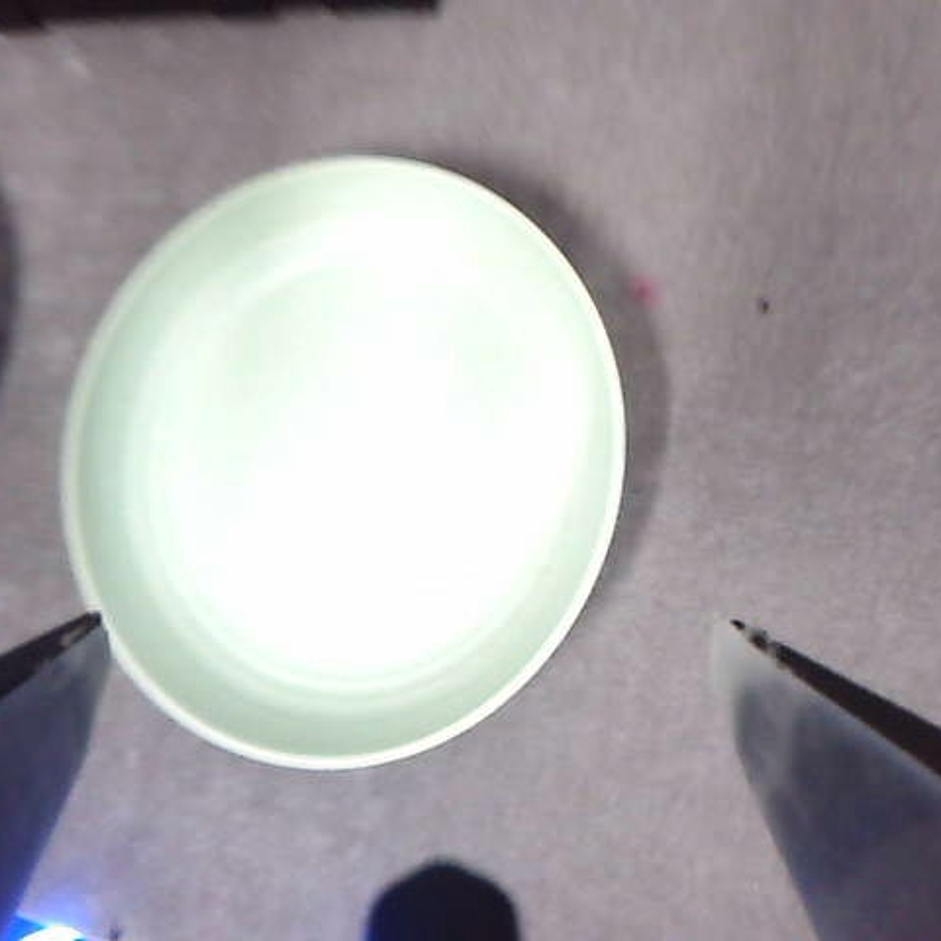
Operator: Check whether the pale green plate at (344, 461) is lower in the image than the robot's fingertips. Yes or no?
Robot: No.
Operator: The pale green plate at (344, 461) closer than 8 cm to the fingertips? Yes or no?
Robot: No.
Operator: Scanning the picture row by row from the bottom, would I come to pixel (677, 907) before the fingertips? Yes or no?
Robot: Yes.
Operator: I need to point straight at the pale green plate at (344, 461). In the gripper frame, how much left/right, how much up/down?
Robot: Left 3.1 cm; down 3.9 cm.
